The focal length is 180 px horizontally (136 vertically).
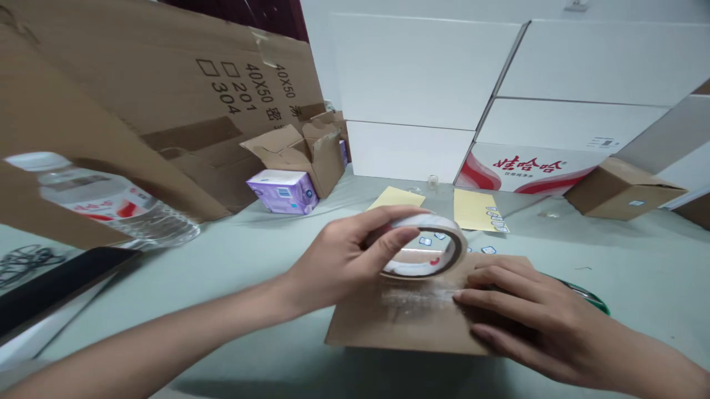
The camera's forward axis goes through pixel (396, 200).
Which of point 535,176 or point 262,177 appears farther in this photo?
point 535,176

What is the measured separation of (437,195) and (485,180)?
17.9cm

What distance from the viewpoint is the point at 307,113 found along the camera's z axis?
610mm

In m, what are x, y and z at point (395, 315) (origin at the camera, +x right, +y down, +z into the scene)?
(-0.001, 0.135, 0.155)

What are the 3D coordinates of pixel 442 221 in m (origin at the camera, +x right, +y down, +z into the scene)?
(0.036, 0.022, 0.135)

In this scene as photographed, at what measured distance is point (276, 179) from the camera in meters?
0.367

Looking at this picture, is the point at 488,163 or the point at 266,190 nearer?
the point at 266,190

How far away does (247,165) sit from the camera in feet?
1.400

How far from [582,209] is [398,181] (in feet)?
1.814

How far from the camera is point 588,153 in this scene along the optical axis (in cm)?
44.3

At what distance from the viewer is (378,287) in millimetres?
176

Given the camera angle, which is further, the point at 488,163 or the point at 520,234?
the point at 488,163

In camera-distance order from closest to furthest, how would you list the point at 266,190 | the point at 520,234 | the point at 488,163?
the point at 266,190 < the point at 520,234 < the point at 488,163

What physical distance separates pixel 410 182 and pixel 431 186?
77mm

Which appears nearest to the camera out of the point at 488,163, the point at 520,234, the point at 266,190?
the point at 266,190

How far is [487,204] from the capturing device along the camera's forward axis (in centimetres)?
50.7

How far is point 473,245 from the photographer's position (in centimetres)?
38.2

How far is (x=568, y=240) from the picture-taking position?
0.416 meters

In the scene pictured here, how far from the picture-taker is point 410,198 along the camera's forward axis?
0.498 m

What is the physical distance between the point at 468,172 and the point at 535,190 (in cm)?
24.2

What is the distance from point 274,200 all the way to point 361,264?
1.233 ft

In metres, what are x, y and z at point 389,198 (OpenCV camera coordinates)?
(-0.018, -0.004, 0.491)

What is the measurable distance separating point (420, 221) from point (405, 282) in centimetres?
10.6
